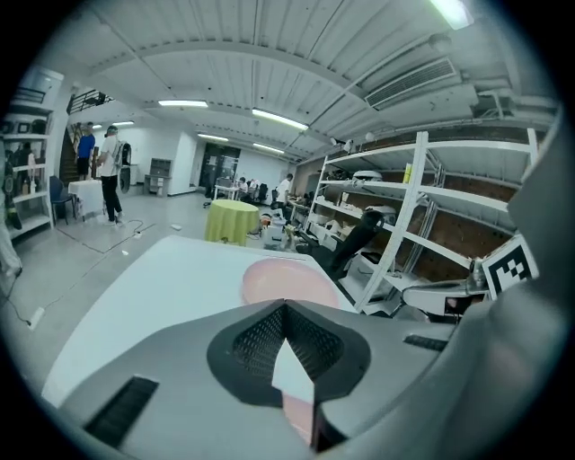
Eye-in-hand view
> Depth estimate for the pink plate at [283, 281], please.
0.386 meters.
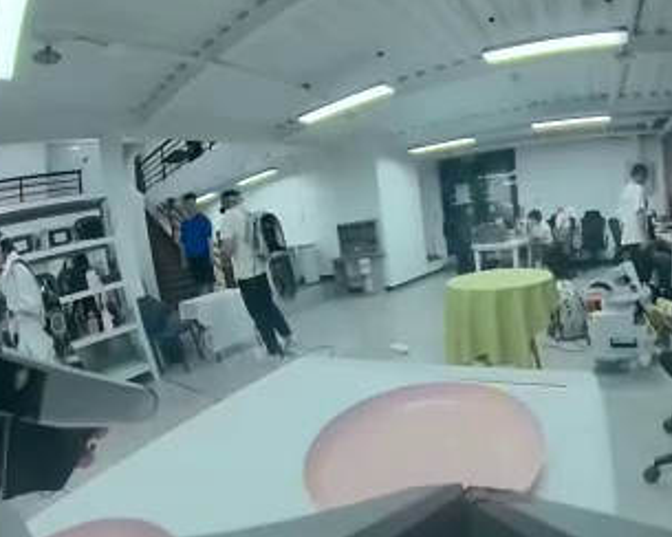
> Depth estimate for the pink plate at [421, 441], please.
0.346 meters.
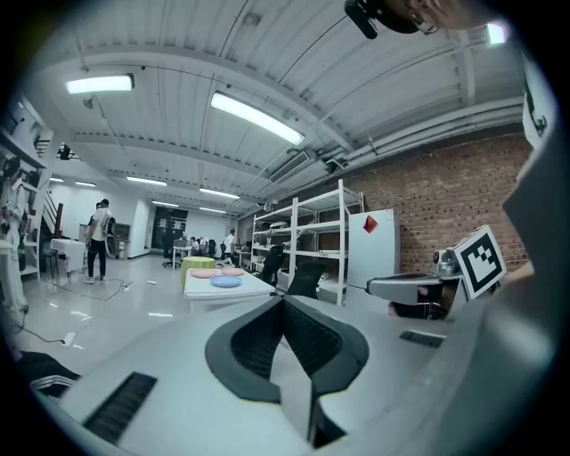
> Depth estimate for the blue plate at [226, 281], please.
0.950 meters.
